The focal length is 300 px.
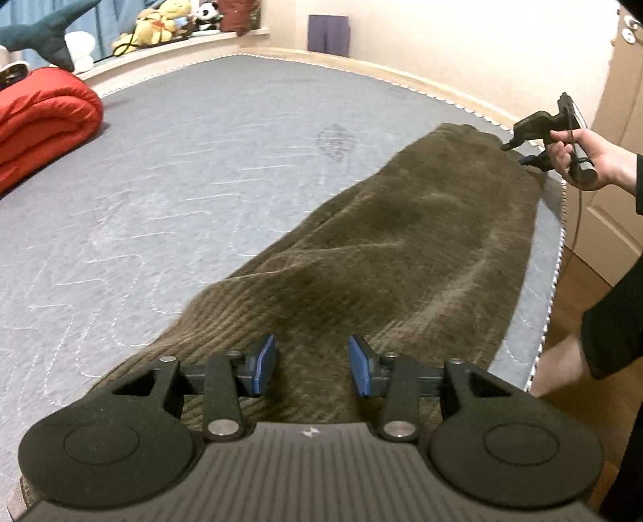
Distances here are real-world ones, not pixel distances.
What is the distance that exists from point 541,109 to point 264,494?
1317 millimetres

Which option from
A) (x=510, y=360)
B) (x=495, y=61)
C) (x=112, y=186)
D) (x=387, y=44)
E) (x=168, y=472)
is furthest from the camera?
(x=387, y=44)

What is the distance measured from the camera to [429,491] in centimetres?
4.0

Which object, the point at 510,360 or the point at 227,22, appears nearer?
the point at 510,360

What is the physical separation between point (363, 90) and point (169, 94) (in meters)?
0.602

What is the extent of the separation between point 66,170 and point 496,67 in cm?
143.1

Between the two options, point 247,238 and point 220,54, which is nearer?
point 247,238

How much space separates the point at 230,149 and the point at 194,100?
15.15 inches

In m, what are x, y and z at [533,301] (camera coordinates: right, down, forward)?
(0.249, 0.040, 0.267)

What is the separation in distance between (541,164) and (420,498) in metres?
0.604

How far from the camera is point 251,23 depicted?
1.097 meters

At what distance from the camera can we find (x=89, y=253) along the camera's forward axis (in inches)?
11.95

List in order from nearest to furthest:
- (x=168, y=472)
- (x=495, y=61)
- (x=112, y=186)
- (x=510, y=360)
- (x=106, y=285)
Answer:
(x=168, y=472) → (x=510, y=360) → (x=106, y=285) → (x=112, y=186) → (x=495, y=61)

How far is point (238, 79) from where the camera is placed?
0.821 metres

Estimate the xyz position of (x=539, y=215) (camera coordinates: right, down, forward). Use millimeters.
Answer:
(372, -84, 378)

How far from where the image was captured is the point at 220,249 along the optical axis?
0.312 meters

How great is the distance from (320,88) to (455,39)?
2.336 ft

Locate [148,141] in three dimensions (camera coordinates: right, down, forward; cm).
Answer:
(-34.5, -26.2, 51.3)

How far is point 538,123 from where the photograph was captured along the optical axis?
36.1cm

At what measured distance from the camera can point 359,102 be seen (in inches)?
26.05

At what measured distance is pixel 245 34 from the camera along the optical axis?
1129 millimetres

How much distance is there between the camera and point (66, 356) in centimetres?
20.9
